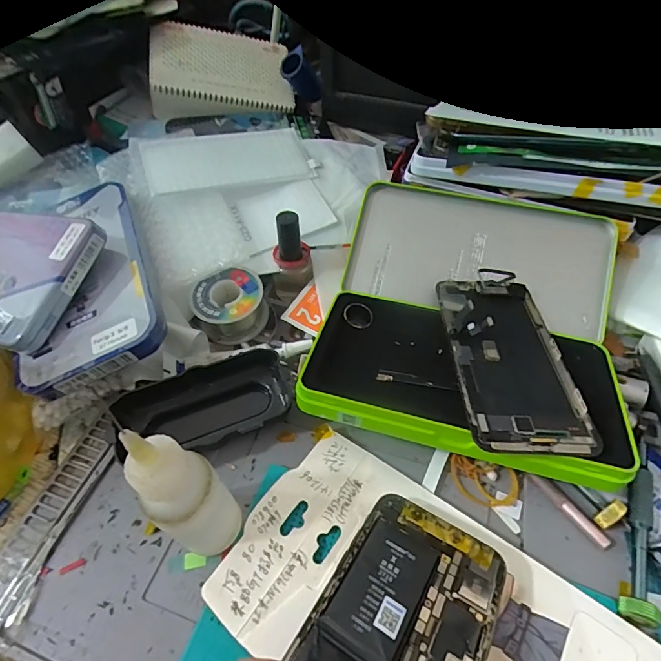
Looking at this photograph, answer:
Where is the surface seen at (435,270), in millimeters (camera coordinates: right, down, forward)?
(82, -47, 329)

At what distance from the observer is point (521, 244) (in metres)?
0.33

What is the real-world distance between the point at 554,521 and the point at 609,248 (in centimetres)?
20.0

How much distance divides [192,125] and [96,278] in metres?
0.20

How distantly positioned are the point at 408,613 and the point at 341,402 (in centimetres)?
10.6

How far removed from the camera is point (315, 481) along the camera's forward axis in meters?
0.25

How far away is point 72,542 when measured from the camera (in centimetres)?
23.8

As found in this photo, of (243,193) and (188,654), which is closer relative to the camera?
(188,654)

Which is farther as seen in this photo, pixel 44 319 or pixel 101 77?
pixel 101 77

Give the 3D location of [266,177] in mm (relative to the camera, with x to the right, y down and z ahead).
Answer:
(-57, -137, 375)

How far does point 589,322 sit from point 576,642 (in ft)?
0.66

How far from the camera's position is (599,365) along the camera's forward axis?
0.28 m

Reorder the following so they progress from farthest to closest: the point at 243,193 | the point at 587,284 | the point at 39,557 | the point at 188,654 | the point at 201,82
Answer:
the point at 201,82 > the point at 243,193 > the point at 587,284 > the point at 39,557 > the point at 188,654

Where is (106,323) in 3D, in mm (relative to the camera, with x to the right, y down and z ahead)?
(-146, -5, 274)

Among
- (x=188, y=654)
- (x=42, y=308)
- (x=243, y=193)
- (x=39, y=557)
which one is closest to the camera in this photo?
(x=188, y=654)

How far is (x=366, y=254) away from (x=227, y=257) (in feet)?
0.35

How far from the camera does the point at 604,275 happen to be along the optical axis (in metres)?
0.31

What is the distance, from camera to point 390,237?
1.110 feet

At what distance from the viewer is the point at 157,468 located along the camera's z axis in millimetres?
173

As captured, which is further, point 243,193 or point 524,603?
point 243,193

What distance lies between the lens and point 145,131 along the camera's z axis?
41.2cm

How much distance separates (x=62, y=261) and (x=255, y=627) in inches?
9.95

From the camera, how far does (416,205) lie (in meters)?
0.34
